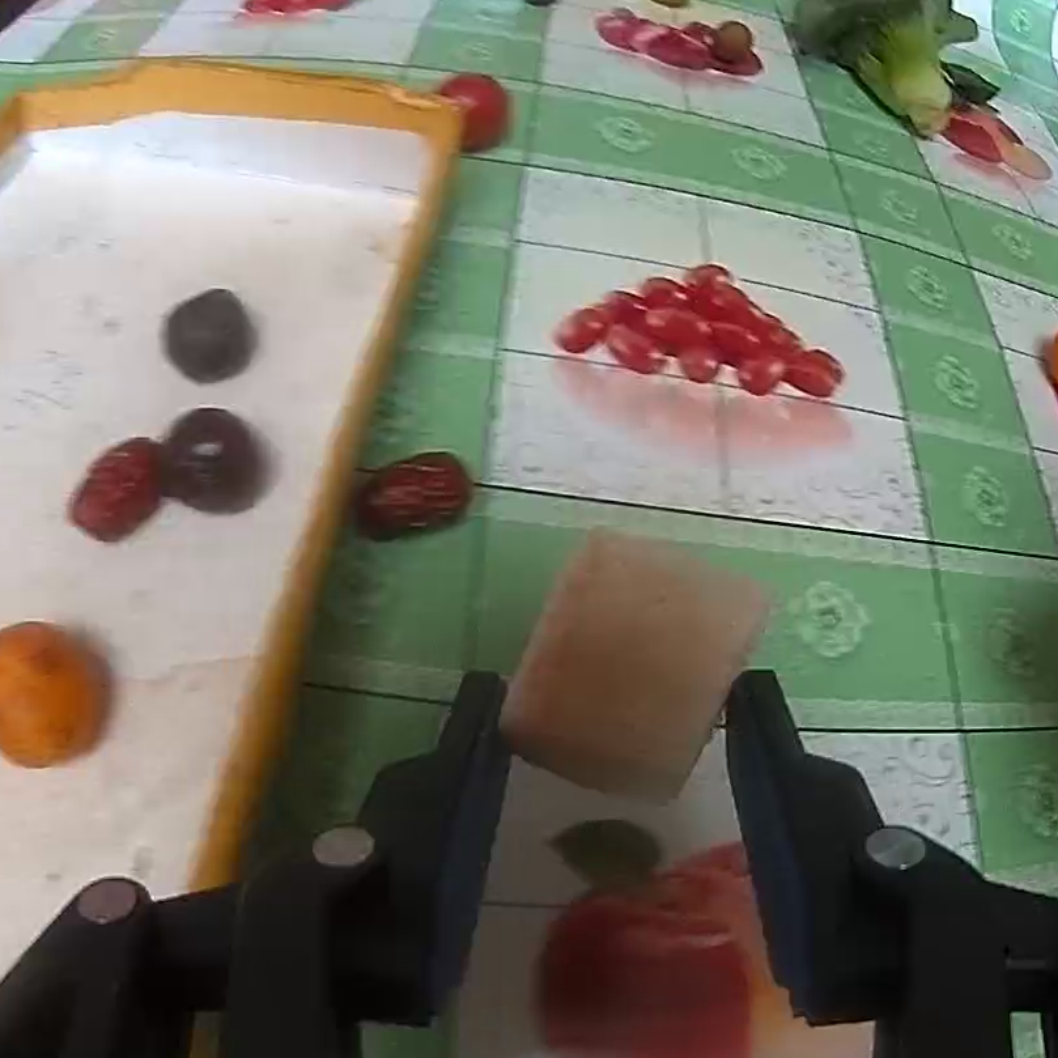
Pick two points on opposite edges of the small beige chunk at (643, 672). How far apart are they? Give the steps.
Physical size: about 2.7 cm
Opposite edges: (535, 625), (721, 706)
Size in the image = sqrt((721 - 535)^2 + (706 - 625)^2) = 203 px
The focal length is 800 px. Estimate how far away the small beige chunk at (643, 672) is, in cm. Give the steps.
Distance = focal length * physical size / size in the image = 800 * 2.7 / 203 = 10.6 cm
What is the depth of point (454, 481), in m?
0.193
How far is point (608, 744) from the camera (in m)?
0.101
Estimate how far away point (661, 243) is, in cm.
27.5
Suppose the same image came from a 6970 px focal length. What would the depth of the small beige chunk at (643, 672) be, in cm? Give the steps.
Distance = focal length * physical size / size in the image = 6970 * 2.7 / 203 = 92.7 cm
